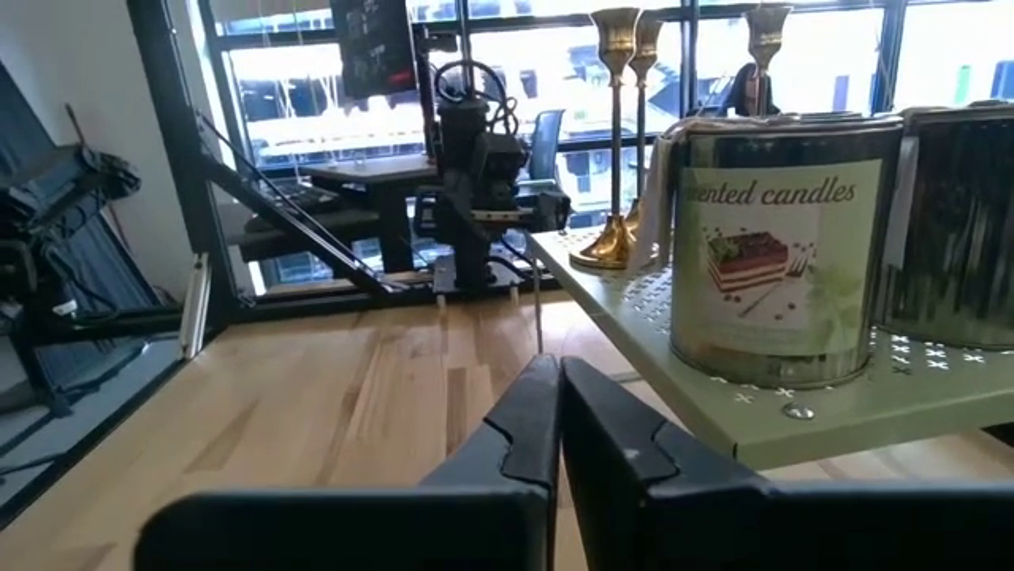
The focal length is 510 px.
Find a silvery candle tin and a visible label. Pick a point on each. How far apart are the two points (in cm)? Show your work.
Silvery candle tin: at (783, 192), depth ≈ 16.9 cm
Visible label: at (777, 222), depth ≈ 17.1 cm
Difference in the image plane ≈ 1.0 cm
Depth difference = 17.1 - 16.9 = 0.2 cm
Straight-line distance = √(difference in the image plane² + depth difference²) = √(1.0² + 0.2²) = 1.0 cm
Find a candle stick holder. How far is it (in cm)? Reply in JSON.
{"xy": [650, 24], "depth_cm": 36.5}
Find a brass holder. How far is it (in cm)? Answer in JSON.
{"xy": [607, 254], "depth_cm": 36.4}
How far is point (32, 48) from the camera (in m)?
2.63
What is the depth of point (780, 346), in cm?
18.1
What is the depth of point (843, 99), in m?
3.67
